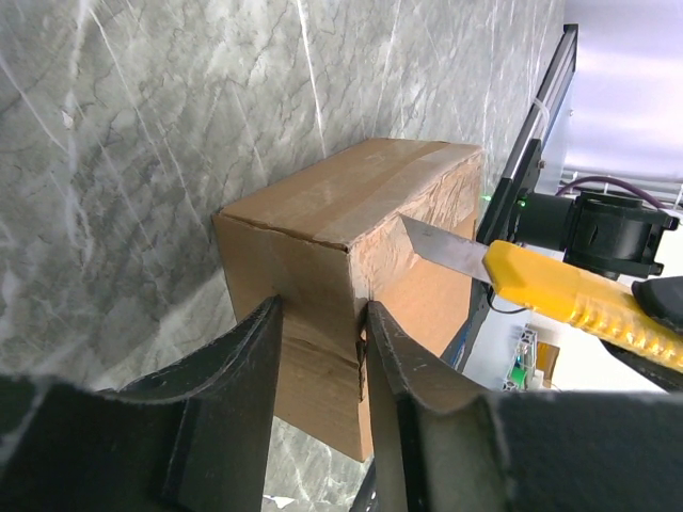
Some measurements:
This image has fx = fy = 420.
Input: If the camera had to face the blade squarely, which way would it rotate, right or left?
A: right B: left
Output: A
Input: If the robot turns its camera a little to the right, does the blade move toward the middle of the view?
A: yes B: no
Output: A
